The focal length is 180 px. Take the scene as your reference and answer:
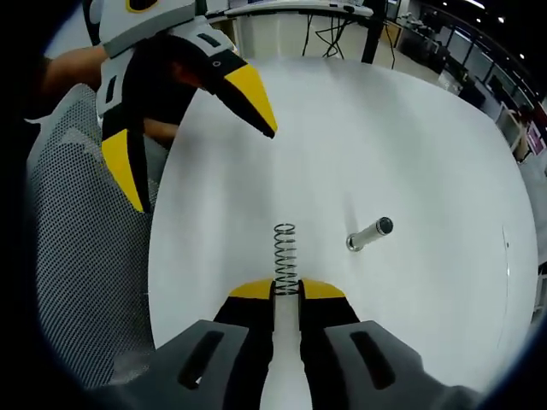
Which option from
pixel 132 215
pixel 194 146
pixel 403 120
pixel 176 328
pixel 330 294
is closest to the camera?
pixel 330 294

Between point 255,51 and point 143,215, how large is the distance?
2.60m

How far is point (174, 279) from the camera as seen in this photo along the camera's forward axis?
0.14 meters

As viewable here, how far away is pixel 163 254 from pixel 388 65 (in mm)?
2542

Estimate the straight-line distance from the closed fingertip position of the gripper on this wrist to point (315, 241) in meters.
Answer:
0.05

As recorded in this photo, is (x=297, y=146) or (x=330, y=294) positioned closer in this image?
(x=330, y=294)

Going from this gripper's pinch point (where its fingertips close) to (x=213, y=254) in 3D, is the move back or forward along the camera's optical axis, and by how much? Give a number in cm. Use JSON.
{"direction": "forward", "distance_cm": 2.4}

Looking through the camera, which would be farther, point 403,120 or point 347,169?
point 403,120

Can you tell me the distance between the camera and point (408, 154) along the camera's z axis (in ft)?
0.64

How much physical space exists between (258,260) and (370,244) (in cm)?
10.2

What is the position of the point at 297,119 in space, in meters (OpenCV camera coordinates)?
(0.023, -0.108, 0.216)

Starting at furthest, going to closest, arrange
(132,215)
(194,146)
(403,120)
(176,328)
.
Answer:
(403,120) > (194,146) > (132,215) > (176,328)

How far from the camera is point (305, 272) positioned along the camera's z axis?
0.14m

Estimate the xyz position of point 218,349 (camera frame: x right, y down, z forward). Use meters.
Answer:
(-0.020, 0.047, 0.042)

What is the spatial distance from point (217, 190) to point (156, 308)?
0.14 m

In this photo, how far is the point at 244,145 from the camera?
19.9 cm

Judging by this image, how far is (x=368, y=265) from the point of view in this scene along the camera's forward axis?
0.14 metres

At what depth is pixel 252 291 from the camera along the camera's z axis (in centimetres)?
9.4

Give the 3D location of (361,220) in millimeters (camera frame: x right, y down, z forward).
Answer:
(76, 17, 159)

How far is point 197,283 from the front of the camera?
0.454 feet

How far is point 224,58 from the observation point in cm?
8.6

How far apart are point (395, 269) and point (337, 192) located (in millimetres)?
96

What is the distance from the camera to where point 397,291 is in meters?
0.13

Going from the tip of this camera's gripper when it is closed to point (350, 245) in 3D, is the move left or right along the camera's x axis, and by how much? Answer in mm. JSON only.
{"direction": "right", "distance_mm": 58}

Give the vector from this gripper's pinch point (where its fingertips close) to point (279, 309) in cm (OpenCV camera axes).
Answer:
(-0.5, 2.5, 0.4)

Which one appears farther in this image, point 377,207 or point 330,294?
point 377,207

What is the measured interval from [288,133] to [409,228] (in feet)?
0.57
